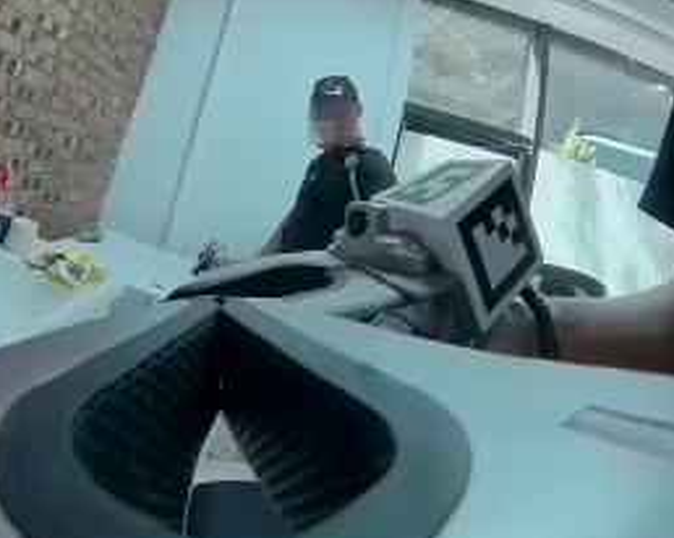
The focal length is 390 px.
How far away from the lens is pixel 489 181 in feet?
0.677

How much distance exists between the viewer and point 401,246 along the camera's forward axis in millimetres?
221

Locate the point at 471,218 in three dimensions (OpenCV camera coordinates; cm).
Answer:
(6.6, -2.2, 20.1)

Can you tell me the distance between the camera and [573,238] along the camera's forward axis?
272.3 centimetres

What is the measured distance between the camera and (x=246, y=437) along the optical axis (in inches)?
4.50

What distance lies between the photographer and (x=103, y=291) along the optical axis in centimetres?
97.8

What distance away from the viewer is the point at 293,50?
6.067ft

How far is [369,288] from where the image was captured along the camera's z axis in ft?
0.675

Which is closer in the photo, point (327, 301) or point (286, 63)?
point (327, 301)

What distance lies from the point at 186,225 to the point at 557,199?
2.346 meters

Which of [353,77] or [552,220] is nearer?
[353,77]

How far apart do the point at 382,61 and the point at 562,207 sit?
5.287 feet

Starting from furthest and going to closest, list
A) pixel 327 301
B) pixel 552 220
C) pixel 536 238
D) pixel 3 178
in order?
pixel 552 220 → pixel 3 178 → pixel 536 238 → pixel 327 301

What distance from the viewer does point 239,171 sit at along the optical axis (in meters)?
1.933

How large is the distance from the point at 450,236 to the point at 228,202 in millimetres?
1885

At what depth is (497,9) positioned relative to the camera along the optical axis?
229.5cm

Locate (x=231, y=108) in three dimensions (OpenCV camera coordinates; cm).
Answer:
(-52.3, -80.2, 185.8)

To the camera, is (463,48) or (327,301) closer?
(327,301)

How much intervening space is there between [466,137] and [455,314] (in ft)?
7.810

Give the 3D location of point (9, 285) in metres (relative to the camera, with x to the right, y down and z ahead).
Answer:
(-0.774, 0.107, 0.795)

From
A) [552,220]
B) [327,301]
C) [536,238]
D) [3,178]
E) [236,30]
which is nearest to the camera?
[327,301]

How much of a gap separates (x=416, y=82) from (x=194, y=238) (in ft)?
5.256

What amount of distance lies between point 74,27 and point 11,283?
907 mm
